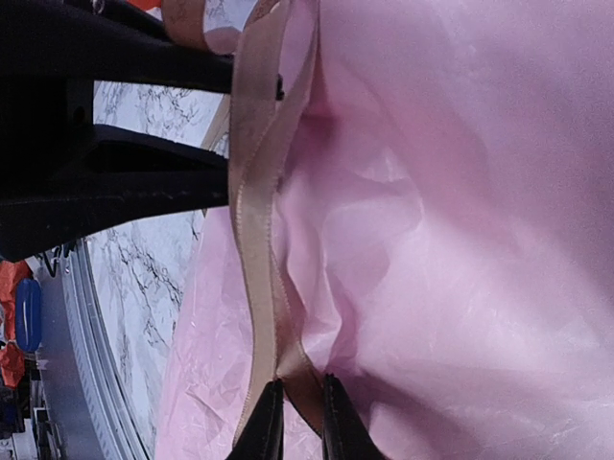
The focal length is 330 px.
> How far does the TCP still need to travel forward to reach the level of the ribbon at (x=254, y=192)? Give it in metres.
0.022
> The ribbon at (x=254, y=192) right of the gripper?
No
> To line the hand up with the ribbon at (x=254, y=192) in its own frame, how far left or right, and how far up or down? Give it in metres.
0.013 left, 0.058 up
